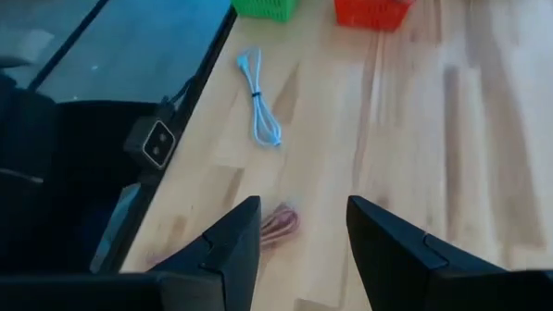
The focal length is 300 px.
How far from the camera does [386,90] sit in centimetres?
39.0

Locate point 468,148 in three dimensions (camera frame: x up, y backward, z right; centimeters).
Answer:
(0.8, -33.8, 21.9)

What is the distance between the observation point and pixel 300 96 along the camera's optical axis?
398mm

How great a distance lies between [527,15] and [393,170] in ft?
1.102

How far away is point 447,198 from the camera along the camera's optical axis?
31.2 cm

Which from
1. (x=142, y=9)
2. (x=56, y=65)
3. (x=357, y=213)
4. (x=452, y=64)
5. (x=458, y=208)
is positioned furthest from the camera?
(x=142, y=9)

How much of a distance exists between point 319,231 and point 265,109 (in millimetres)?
169

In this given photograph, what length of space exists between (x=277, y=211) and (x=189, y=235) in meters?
0.099

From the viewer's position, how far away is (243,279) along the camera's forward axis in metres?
0.075

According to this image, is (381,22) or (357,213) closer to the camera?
(357,213)

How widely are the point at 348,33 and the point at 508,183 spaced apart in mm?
287

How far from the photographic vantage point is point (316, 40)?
1.471 feet

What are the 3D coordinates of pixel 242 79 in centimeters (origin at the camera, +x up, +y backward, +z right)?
(10.8, -42.4, -4.8)

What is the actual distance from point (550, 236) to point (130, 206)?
439 millimetres

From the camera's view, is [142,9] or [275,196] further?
[142,9]

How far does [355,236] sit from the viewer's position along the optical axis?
3.72 inches

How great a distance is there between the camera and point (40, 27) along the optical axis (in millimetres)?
1949

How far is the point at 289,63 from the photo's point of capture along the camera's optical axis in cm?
43.0

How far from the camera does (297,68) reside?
1.390 feet

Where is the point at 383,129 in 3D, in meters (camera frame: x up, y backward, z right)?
(0.032, -0.361, 0.130)

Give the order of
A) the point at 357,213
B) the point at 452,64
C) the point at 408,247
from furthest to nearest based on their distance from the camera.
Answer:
the point at 452,64 → the point at 357,213 → the point at 408,247

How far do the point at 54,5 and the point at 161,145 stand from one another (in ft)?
8.021
